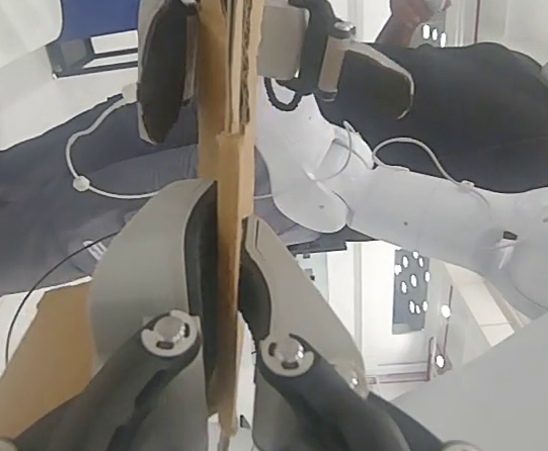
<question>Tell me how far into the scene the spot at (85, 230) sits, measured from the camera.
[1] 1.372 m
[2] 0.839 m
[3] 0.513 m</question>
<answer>2</answer>
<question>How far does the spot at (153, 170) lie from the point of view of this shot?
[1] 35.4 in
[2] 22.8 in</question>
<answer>1</answer>
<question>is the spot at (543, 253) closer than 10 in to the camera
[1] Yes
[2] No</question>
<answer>2</answer>
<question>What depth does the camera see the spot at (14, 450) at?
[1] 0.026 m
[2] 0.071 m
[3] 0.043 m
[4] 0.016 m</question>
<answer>2</answer>
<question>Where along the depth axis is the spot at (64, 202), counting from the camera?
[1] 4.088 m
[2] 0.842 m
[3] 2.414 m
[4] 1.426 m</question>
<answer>2</answer>
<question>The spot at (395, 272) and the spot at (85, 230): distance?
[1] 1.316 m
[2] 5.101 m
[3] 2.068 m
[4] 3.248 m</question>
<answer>2</answer>
